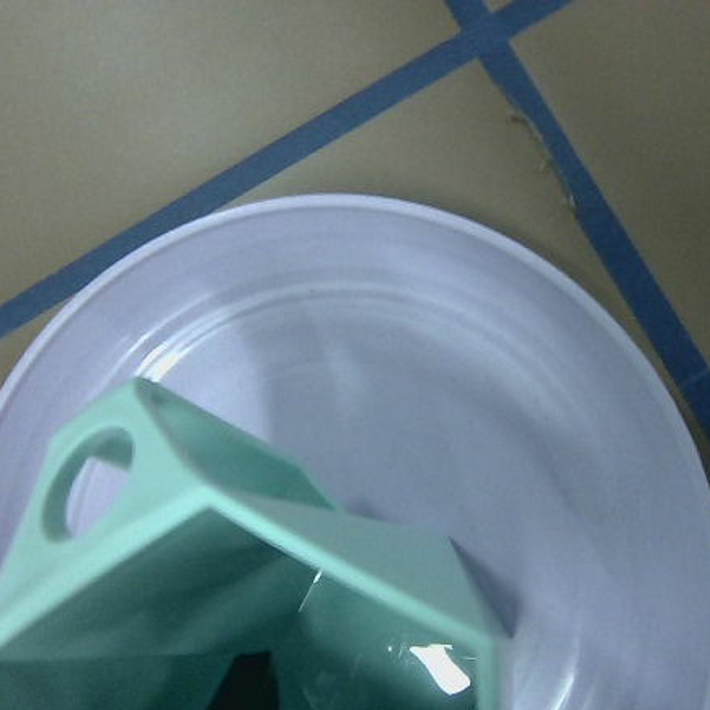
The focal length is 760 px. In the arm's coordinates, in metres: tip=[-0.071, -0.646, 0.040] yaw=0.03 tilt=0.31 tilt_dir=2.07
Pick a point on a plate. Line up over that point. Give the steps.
Plate: pixel (443, 379)
Spot straight below the gripper: (514, 639)
Offset right in the picture ≈ -0.017 m
Offset up in the picture ≈ 0.069 m
Picture right, in the arm's axes = (cos(yaw), sin(yaw)) = (cos(0.03), sin(0.03)) = (1.000, 0.030)
Picture up, in the arm's axes = (-sin(yaw), cos(yaw)) = (-0.030, 1.000)
Move = offset right * picture right + offset up * picture up = -0.017 * (1.000, 0.030) + 0.069 * (-0.030, 1.000) = (-0.019, 0.068) m
New position = tip + move = (-0.071, -0.646) + (-0.019, 0.068) = (-0.090, -0.578) m
Distance to move = sqrt((-0.019)^2 + 0.068^2) = 0.071 m
Lined up to begin with (within 0.02 m)? 0.071 >= 0.02, so no
